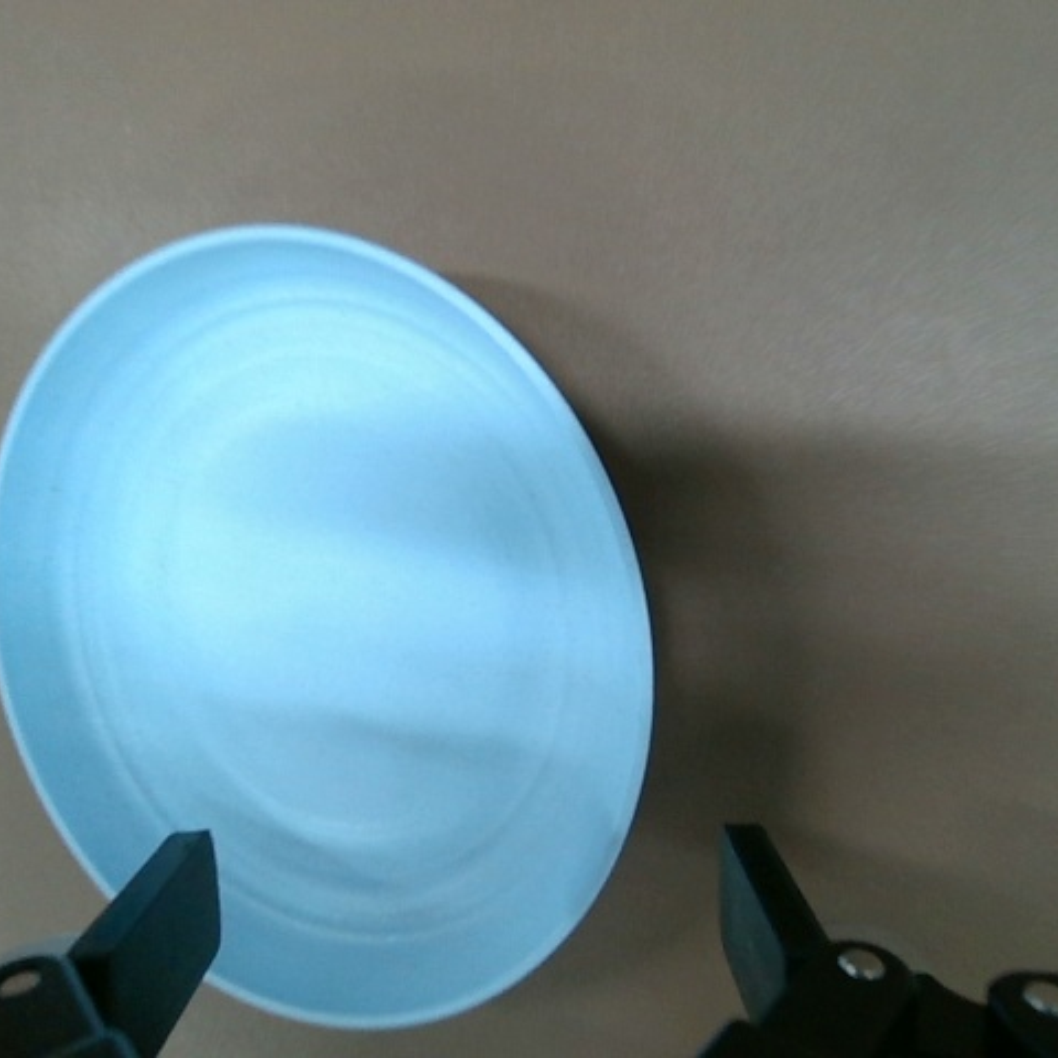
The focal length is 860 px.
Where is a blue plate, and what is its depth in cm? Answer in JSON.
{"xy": [316, 611], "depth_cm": 23.5}
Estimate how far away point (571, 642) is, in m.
0.21
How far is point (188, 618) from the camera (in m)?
0.25
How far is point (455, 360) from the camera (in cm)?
20.8
